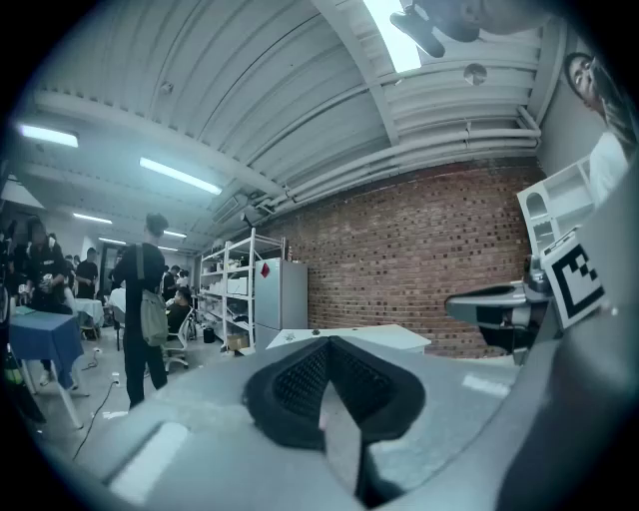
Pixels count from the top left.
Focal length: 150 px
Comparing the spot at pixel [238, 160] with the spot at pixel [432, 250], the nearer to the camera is the spot at pixel [432, 250].
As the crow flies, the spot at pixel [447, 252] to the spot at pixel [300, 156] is 2.05 meters.
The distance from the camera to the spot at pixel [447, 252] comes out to 1.21 meters.
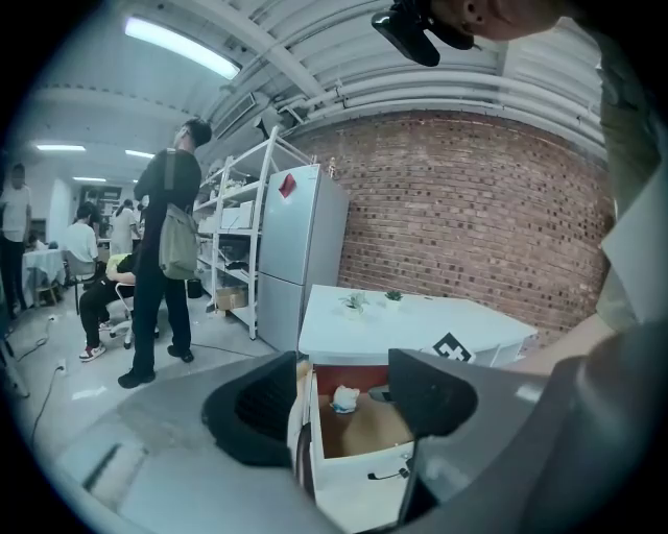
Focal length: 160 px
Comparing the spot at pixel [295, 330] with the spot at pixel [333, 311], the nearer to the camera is the spot at pixel [333, 311].
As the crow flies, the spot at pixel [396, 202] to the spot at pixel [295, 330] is 1.28 meters.
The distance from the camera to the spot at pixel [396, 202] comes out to 1.22 meters.
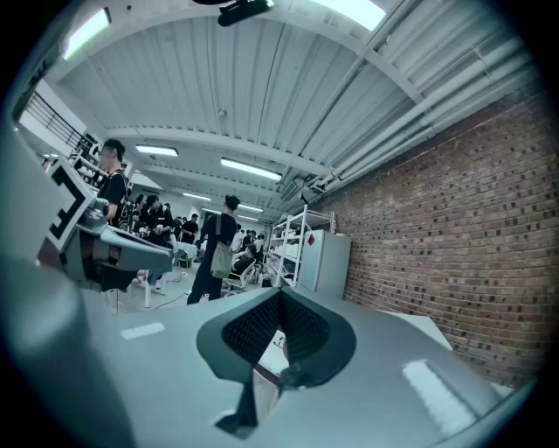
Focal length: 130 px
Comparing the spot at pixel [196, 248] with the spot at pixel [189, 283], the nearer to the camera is the spot at pixel [189, 283].
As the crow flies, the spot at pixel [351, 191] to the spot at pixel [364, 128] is 0.99 meters.
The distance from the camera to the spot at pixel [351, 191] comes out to 2.03 meters.
